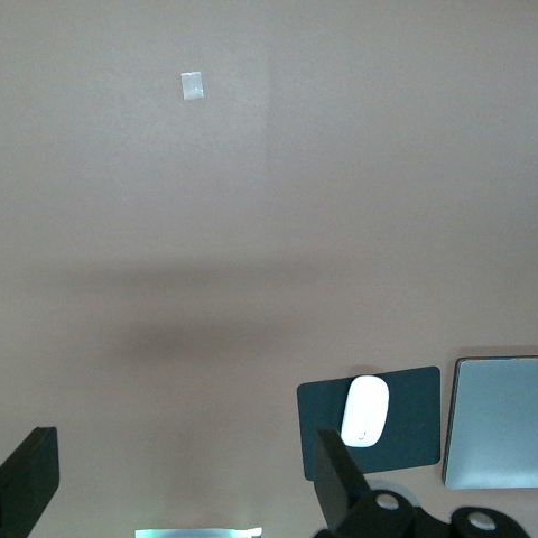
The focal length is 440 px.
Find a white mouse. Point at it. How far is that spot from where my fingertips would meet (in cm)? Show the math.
Where the fingertips would meet: at (186, 438), depth: about 16.4 cm
White mouse: at (365, 410), depth: about 61.1 cm
Ahead = object depth - fingertip depth = 61.1 - 16.4 = 44.7 cm
Right of the fingertips: about 22.5 cm
Down from the fingertips: about 13.1 cm
Straight-line distance = sqrt(ahead^2 + right^2 + down^2) = sqrt(44.7^2 + 22.5^2 + 13.1^2) = 51.7 cm
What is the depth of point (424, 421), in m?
0.633
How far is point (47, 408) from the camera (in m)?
0.615
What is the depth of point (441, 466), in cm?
65.4
